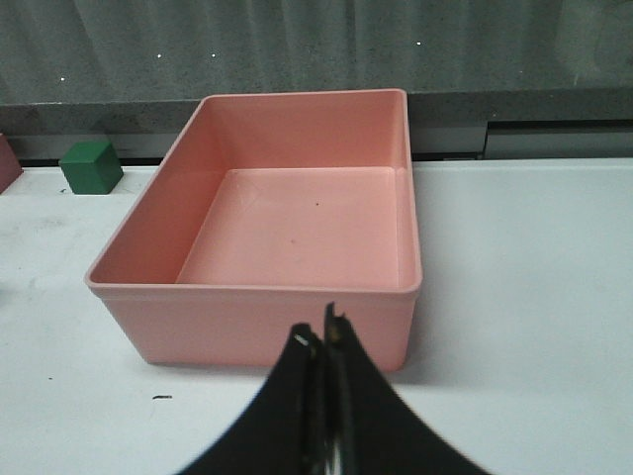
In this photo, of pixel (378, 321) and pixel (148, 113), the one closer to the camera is pixel (378, 321).
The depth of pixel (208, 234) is 20.9 inches.
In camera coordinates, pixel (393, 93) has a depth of 21.5 inches.
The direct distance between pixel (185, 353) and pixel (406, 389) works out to 6.9 inches.
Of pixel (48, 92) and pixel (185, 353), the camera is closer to pixel (185, 353).
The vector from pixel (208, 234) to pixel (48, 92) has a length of 12.6 inches.
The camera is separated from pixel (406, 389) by 14.6 inches.
